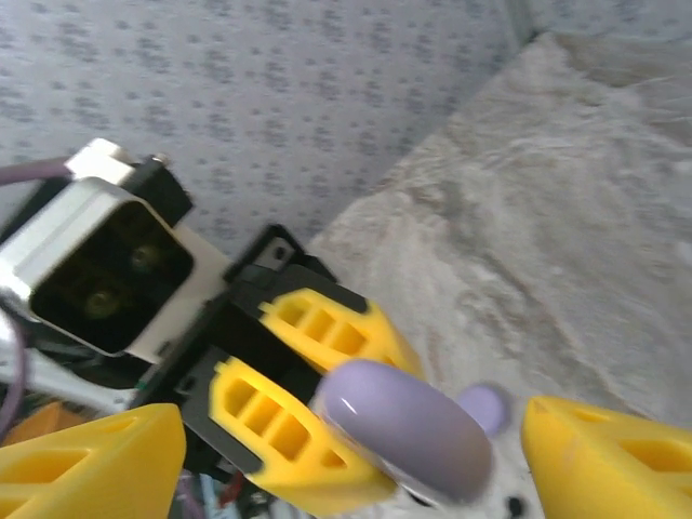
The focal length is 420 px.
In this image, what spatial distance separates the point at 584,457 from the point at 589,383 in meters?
0.364

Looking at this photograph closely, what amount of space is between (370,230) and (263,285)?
51.9 centimetres

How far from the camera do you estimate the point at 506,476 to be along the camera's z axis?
37.1 cm

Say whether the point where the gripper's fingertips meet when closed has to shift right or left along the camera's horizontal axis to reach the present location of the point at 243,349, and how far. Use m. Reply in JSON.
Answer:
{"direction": "left", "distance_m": 0.042}

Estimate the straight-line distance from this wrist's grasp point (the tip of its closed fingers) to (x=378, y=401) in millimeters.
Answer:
8

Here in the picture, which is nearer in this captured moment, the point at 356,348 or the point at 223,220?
the point at 356,348

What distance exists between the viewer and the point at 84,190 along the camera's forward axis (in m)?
0.123

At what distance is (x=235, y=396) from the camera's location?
13.7cm

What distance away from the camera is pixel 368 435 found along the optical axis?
96mm

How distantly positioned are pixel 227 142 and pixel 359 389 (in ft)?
2.087

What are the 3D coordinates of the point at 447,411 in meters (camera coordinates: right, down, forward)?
(0.023, 0.035, 0.097)

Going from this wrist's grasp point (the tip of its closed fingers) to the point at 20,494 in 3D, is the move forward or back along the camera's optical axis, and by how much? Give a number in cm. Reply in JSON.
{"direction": "back", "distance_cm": 3.5}

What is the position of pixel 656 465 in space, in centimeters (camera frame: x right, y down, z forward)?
(5.3, 3.5, 7.1)

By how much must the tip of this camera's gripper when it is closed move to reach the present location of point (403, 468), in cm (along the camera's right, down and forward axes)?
(1.2, 1.1, 0.0)

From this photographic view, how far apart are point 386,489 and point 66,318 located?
3.99 inches

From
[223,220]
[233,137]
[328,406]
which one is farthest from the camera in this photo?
[223,220]

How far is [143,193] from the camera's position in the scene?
5.27 inches

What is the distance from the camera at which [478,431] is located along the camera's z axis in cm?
9.8

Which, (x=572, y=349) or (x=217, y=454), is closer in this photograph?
(x=217, y=454)

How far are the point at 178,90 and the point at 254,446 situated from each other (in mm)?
604

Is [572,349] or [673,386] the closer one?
[673,386]

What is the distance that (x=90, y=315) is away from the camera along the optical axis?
12.3 cm

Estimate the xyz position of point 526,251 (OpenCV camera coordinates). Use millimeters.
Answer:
(209, -10, 492)

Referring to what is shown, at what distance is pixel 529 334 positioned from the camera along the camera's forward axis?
1.426 ft

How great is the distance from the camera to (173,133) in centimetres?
62.8

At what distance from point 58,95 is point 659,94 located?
766 mm

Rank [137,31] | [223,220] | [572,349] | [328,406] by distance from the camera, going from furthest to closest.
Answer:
1. [223,220]
2. [137,31]
3. [572,349]
4. [328,406]
